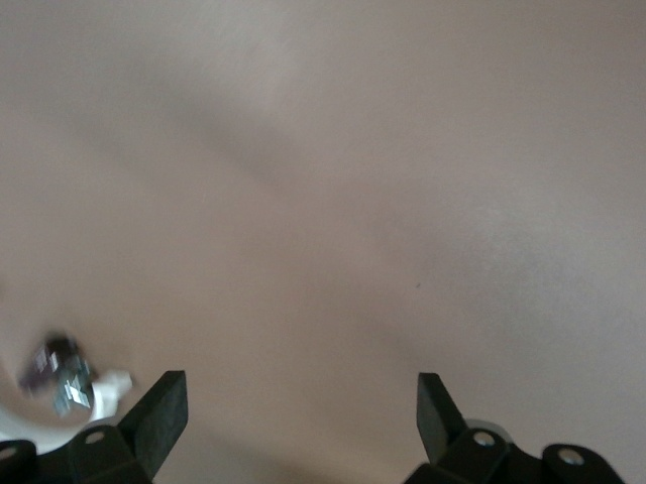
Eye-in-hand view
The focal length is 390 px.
The camera's distance to the spot at pixel (156, 66) comes out to 315 mm.
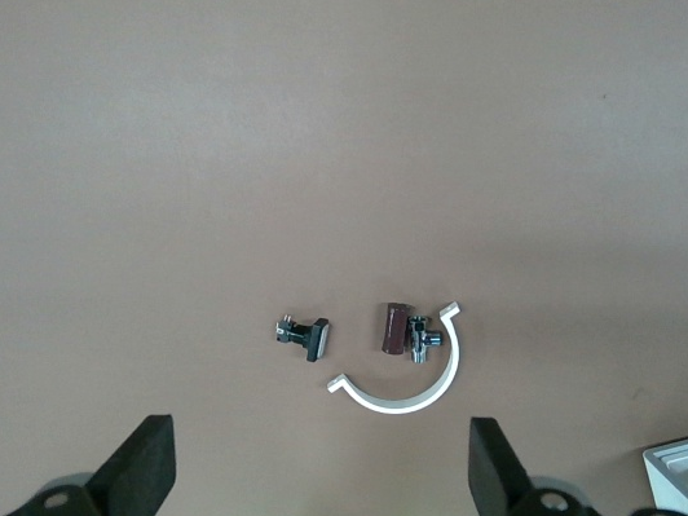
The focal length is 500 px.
The camera's distance to the spot at pixel (558, 96) comes out to 591 mm.
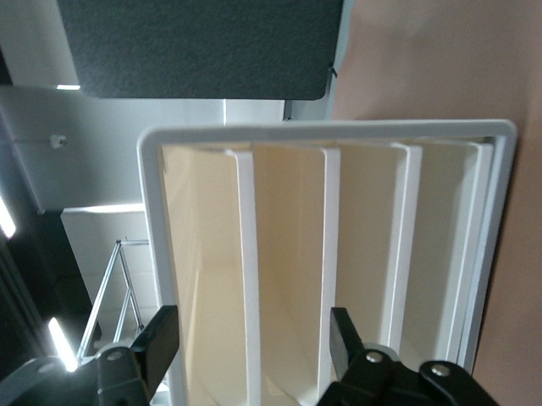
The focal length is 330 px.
The camera's distance to the spot at pixel (373, 255) comes out to 295 mm.
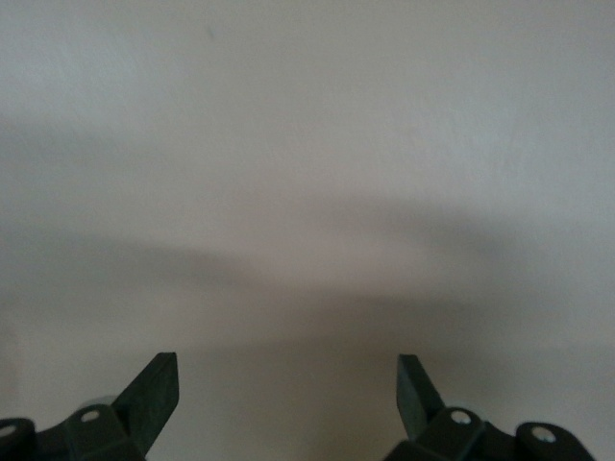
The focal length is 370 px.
The camera's distance to the spot at pixel (136, 327) comes out to 308 mm.
